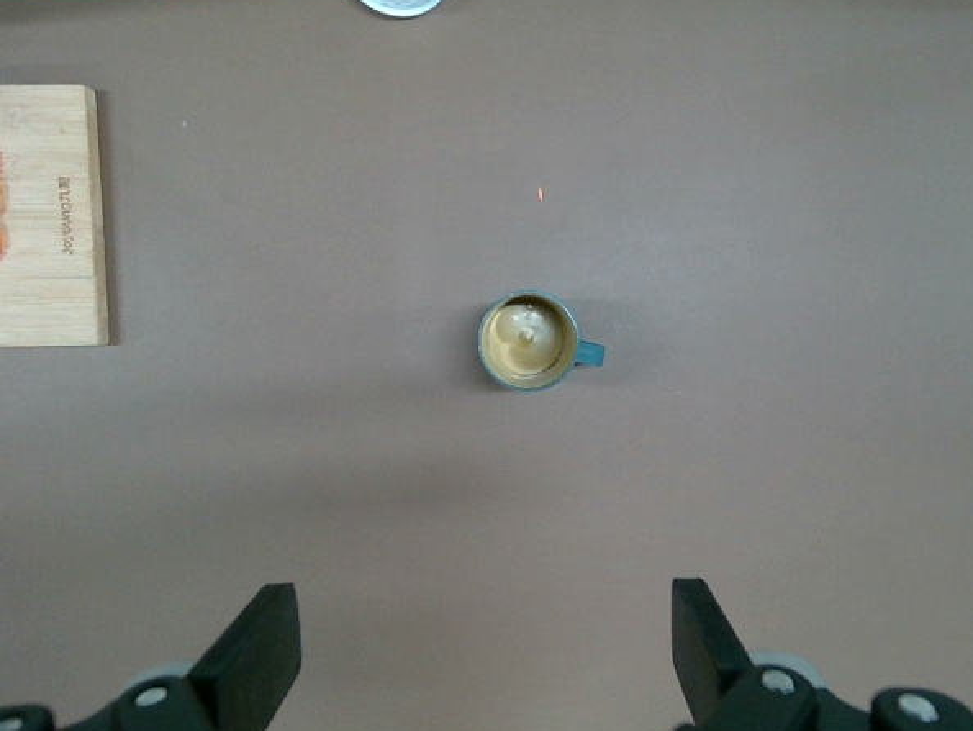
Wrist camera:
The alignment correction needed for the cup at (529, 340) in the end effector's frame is 0.016 m to the right and 0.029 m up.
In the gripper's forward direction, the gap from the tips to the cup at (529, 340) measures 0.443 m.
